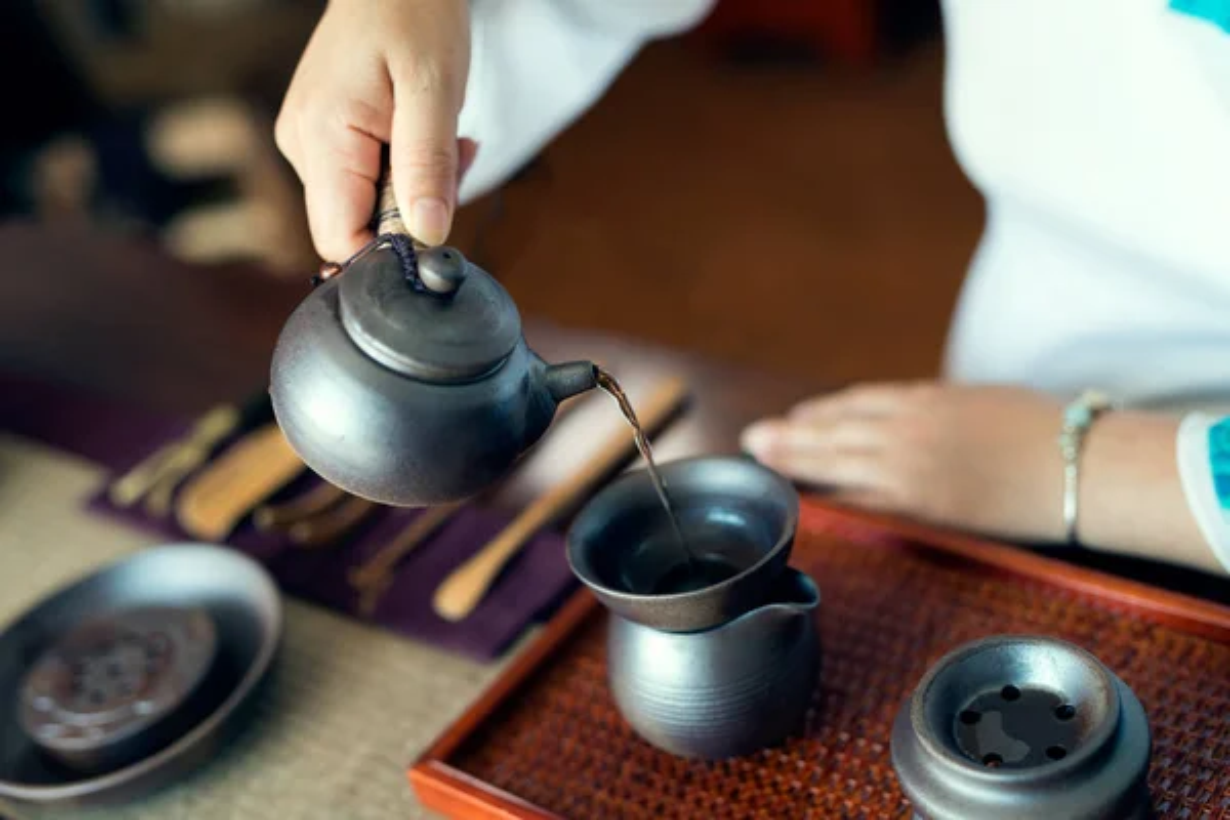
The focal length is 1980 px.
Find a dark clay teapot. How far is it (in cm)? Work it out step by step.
Location: (411, 374)
Endpoints: (283, 329), (550, 423)
Size in pixels = sqrt((550 - 283)^2 + (423 - 329)^2) = 283 px
True size ≈ 9.3 cm
Depth = focal length * true size / size in pixels = 1980 * 9.3 / 283 = 65.1 cm
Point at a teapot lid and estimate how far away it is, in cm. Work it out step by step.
Location: (429, 314)
Endpoints: (339, 290), (519, 339)
Size in pixels = sqrt((519 - 339)^2 + (339 - 290)^2) = 187 px
True size ≈ 6.1 cm
Depth = focal length * true size / size in pixels = 1980 * 6.1 / 187 = 64.6 cm
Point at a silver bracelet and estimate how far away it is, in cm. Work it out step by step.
Location: (1075, 447)
Endpoints: (1069, 542), (1087, 390)
Size in pixels = sqrt((1087 - 1069)^2 + (542 - 390)^2) = 153 px
True size ≈ 6.5 cm
Depth = focal length * true size / size in pixels = 1980 * 6.5 / 153 = 84.1 cm
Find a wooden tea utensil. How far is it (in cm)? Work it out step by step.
Location: (550, 507)
Endpoints: (437, 613), (683, 384)
Size in pixels = sqrt((683 - 437)^2 + (613 - 384)^2) = 336 px
True size ≈ 15.1 cm
Depth = focal length * true size / size in pixels = 1980 * 15.1 / 336 = 89.0 cm
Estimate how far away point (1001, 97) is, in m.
0.917
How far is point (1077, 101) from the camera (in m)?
0.880
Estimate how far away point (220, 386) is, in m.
1.056
